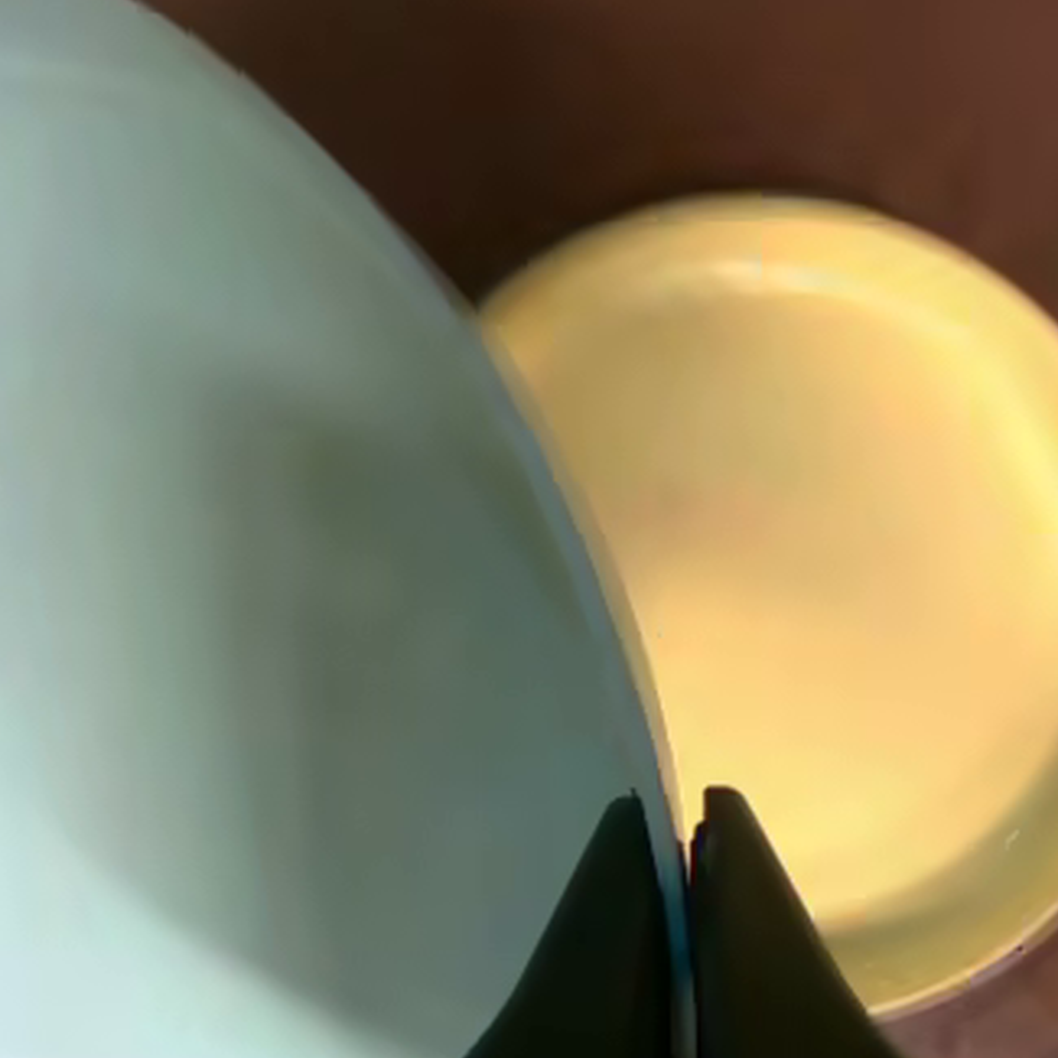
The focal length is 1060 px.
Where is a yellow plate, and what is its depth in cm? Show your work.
Position in the image: (835, 428)
Edge pixels: (733, 200), (1041, 929)
Size in pixels = sqrt((1041 - 733)**2 + (929 - 200)**2) = 791 px
True size ~ 19.7 cm
Depth = focal length * true size / size in pixels = 1060 * 19.7 / 791 = 26.4 cm
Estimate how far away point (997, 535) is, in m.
0.27
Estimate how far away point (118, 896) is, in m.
0.12
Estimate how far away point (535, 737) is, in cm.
10.0
